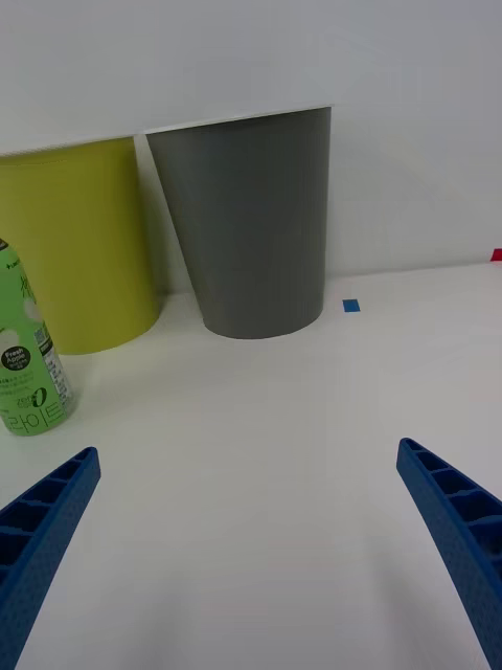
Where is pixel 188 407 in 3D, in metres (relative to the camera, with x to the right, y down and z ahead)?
(-0.056, 0.066, 0.376)

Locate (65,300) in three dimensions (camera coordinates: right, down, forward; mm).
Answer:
(-205, -39, 456)

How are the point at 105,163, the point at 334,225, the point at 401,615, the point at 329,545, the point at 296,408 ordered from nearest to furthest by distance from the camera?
the point at 401,615
the point at 329,545
the point at 296,408
the point at 105,163
the point at 334,225

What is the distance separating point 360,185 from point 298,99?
0.447 feet

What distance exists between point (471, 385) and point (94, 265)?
39.3 cm

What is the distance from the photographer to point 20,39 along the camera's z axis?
1.600 ft

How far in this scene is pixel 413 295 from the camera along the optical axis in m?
0.530

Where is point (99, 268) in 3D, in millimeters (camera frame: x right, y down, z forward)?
(-166, -74, 452)

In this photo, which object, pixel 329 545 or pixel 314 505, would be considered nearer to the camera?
pixel 329 545

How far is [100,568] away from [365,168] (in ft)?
1.744

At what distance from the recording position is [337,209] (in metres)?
0.575

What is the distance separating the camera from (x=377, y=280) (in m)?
0.591

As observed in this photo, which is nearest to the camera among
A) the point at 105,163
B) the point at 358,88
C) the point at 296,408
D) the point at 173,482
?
the point at 173,482

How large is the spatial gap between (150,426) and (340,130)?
0.431 meters

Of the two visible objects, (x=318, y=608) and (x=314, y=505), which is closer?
(x=318, y=608)

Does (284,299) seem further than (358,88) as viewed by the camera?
No

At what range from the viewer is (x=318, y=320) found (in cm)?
49.9

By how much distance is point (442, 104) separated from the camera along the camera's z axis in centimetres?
50.2

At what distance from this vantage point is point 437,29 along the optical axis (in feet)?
1.525

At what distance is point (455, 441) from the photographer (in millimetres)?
300

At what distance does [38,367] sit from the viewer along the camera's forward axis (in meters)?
0.345

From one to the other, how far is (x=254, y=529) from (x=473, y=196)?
0.530 meters

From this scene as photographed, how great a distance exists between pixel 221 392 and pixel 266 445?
3.44 inches
